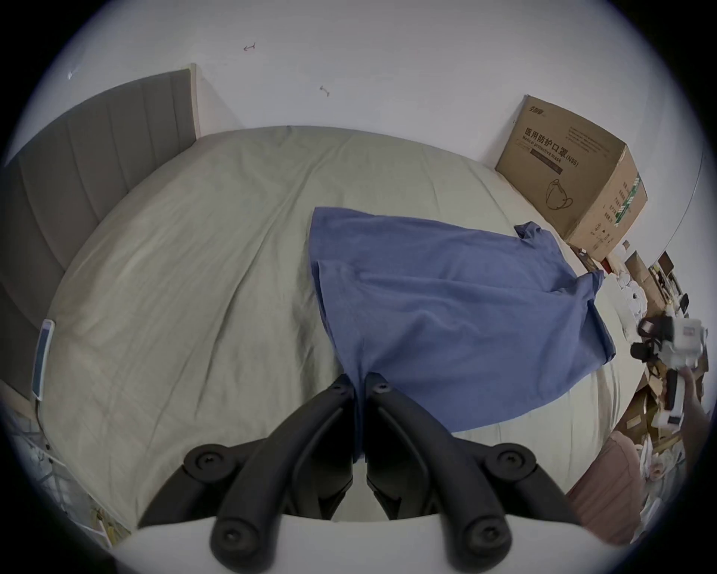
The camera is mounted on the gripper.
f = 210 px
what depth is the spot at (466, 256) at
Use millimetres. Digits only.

317

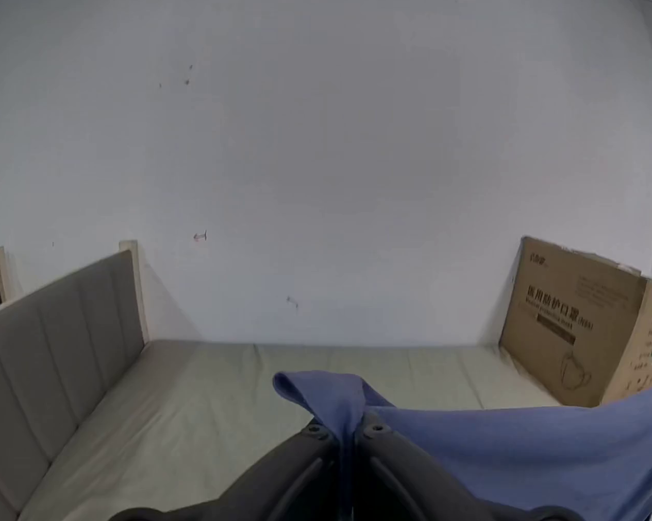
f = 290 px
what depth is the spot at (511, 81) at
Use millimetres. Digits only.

824

